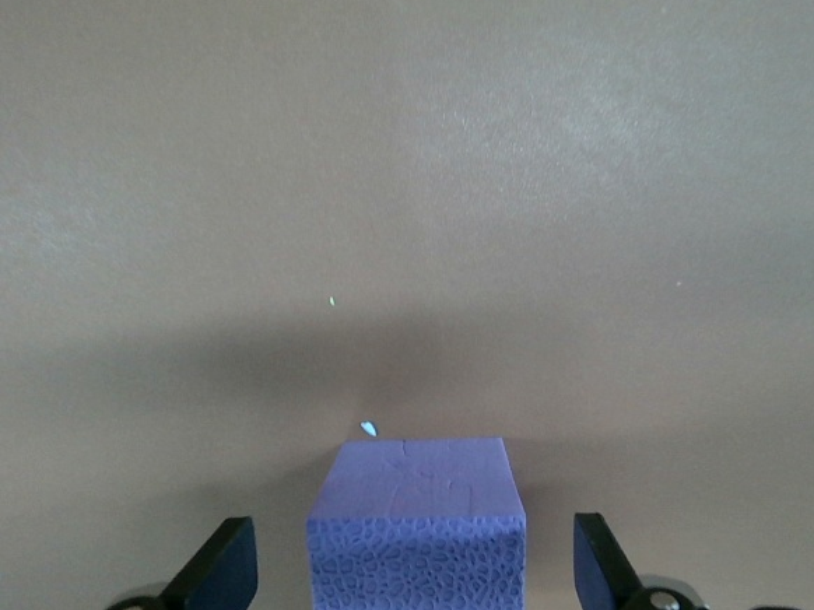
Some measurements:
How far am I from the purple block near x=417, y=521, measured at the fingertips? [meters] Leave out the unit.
0.021
